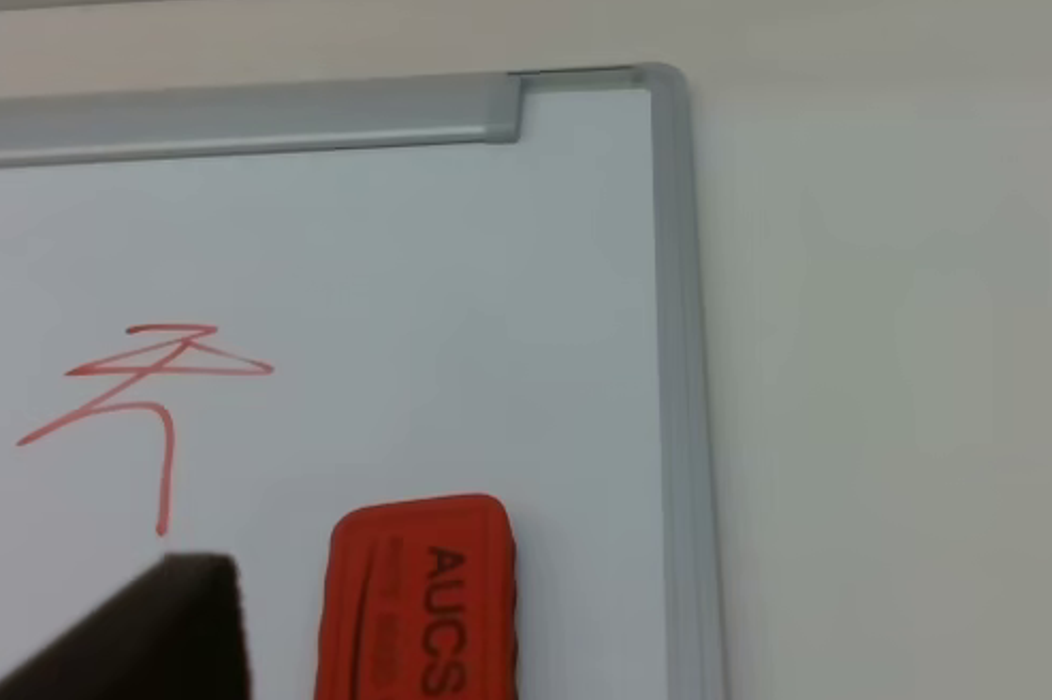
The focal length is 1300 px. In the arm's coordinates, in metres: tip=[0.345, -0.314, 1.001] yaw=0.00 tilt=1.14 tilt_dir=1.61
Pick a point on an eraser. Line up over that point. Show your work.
Eraser: pixel (419, 637)
Going straight down, the gripper lands: below the picture
Gap right in the picture ~ -0.080 m
Gap up in the picture ~ 0.124 m
Picture right, in the arm's axes = (cos(yaw), sin(yaw)) = (cos(0.00), sin(0.00)) = (1.000, 0.000)
Picture up, in the arm's axes = (-sin(yaw), cos(yaw)) = (0.000, 1.000)
Move = gap right * picture right + gap up * picture up = -0.080 * (1.000, 0.000) + 0.124 * (0.000, 1.000) = (-0.080, 0.124) m
Target = tip + move = (0.345, -0.314) + (-0.080, 0.124) = (0.265, -0.190) m
Length of the move = sqrt((-0.080)**2 + 0.124**2) = 0.148 m
Lined up before the move (within 0.02 m)? 0.148 >= 0.02, so no
